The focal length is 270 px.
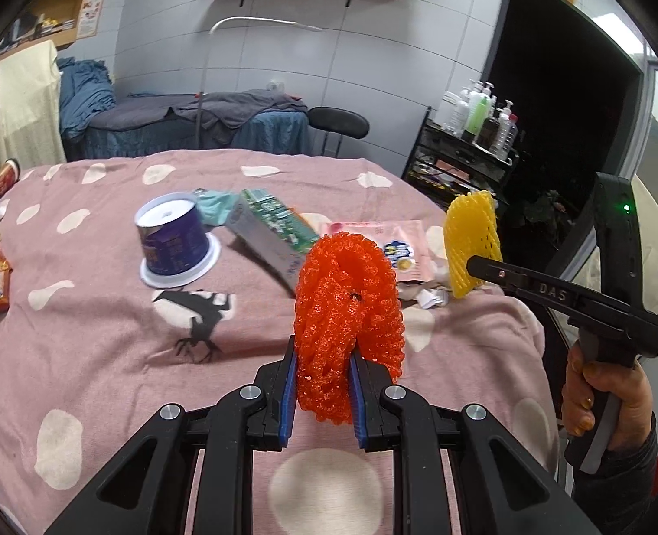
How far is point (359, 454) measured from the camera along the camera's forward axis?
0.443 ft

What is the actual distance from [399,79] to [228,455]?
1440mm

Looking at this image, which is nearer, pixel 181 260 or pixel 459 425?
pixel 459 425

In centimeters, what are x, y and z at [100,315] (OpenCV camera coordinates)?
(-19.1, 3.9, 15.9)

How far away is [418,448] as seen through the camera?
0.052m

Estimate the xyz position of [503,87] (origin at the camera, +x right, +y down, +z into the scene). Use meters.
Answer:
(0.845, -0.879, 0.858)

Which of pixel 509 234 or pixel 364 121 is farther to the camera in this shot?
pixel 509 234

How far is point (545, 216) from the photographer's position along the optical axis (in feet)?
5.086

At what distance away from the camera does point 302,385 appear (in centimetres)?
10.0

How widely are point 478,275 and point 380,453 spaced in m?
0.156

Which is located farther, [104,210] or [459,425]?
[104,210]

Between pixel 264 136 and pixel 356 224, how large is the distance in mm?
756

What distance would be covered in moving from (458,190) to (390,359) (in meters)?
0.725

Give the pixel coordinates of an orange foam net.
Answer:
(349,305)

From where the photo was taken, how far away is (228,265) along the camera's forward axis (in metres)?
0.254

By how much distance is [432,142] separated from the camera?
0.787 m

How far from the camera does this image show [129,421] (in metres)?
0.118

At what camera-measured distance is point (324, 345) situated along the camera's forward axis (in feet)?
0.330
